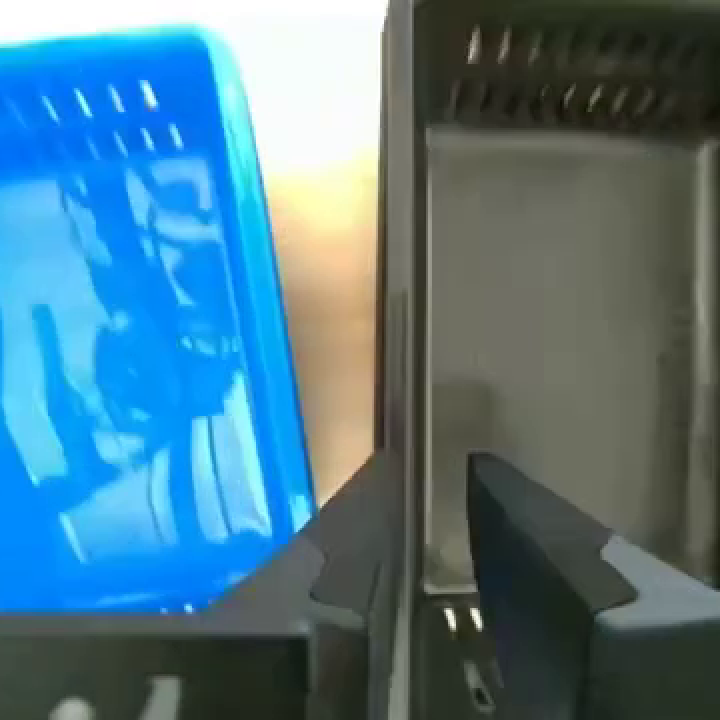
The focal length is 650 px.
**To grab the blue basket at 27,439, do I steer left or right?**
Left.

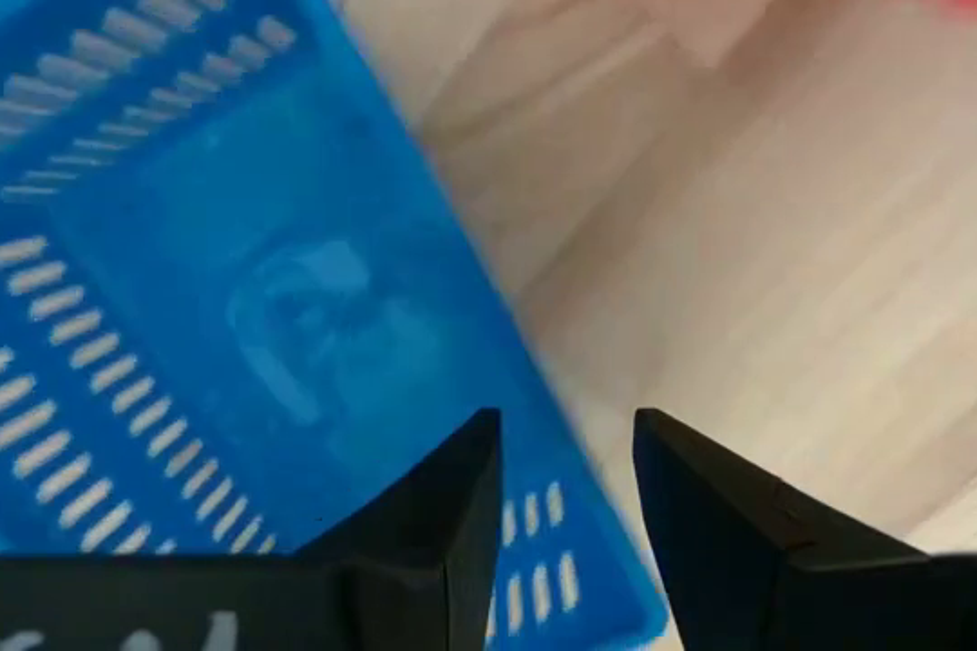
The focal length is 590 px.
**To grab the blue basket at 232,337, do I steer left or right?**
Left.

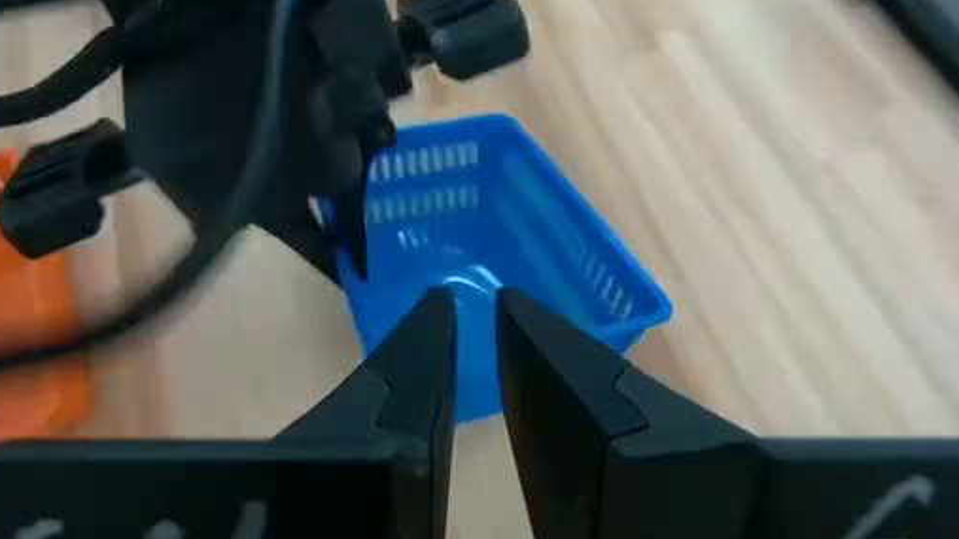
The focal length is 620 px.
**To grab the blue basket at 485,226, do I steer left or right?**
Right.

